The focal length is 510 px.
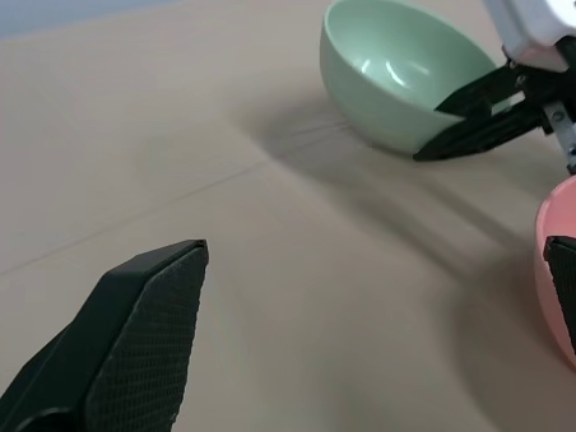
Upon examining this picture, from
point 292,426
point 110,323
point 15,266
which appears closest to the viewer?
point 110,323

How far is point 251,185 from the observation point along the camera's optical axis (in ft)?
1.105

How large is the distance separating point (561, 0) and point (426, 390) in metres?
0.173

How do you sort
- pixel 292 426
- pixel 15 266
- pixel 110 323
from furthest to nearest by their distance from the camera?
pixel 15 266 → pixel 292 426 → pixel 110 323

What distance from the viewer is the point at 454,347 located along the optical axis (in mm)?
226

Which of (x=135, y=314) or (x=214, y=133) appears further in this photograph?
(x=214, y=133)

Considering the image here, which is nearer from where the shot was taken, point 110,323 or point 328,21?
point 110,323

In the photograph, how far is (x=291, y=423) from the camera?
20.6 cm

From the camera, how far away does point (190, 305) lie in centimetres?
9.3

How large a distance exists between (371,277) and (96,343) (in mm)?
213

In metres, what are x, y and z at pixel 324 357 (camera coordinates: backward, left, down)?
(-0.229, -0.017, 0.065)

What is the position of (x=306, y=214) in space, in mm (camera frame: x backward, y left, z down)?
(-308, -12, -1)

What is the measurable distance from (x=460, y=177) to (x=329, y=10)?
0.140m

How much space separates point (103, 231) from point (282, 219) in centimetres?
11.0

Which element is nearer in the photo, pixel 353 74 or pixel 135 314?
pixel 135 314

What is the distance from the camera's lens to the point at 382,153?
348 mm

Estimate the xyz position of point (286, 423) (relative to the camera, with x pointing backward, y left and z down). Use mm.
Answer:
(-206, 1, 85)

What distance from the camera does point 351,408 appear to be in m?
0.210

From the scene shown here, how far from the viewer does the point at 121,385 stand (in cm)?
6.6

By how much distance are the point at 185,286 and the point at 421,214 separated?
0.231 metres

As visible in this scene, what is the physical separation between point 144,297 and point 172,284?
11 mm

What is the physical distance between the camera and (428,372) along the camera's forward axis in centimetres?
21.8

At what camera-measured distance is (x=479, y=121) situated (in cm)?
28.5
